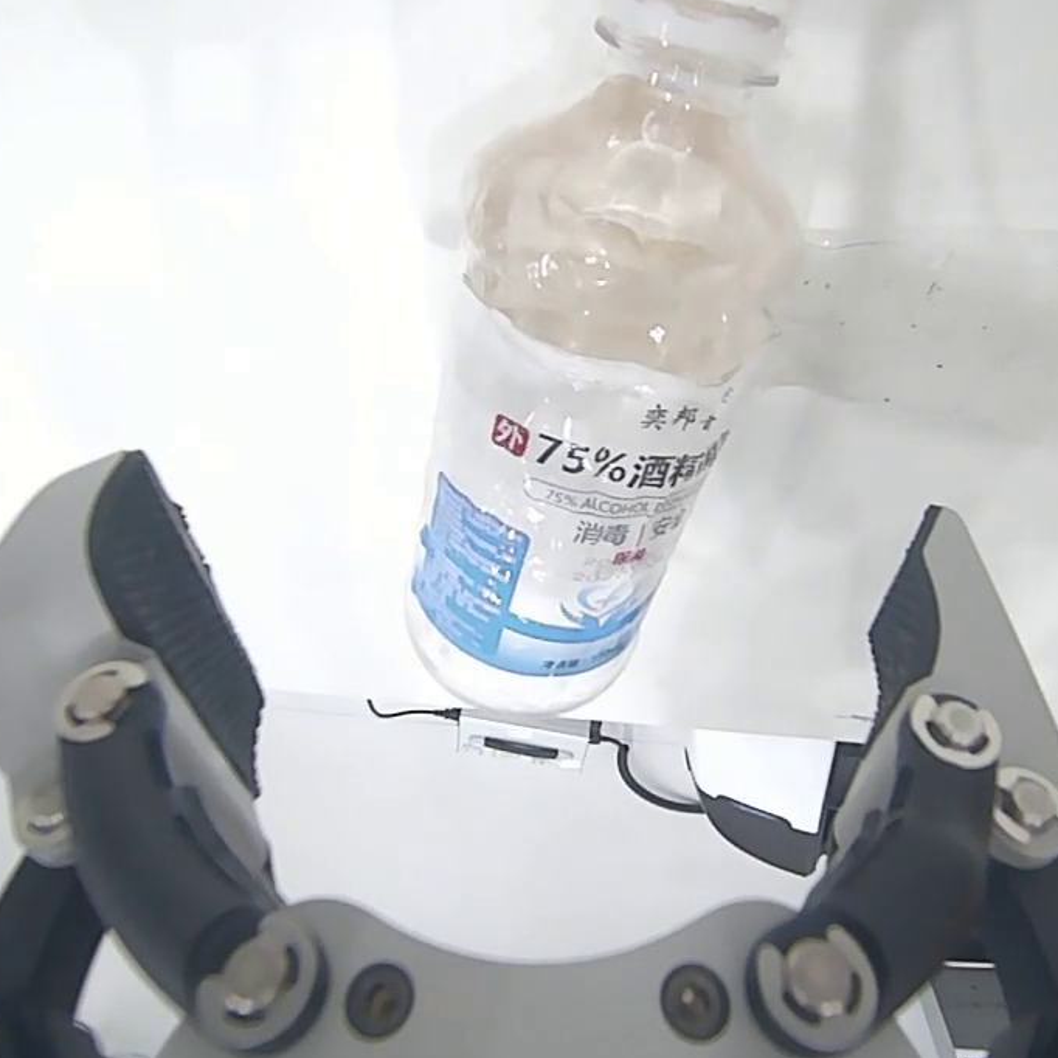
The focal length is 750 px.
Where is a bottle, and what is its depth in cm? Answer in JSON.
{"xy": [630, 241], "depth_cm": 12.6}
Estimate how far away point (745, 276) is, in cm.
13.1
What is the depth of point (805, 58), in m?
0.14
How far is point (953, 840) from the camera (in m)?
0.07
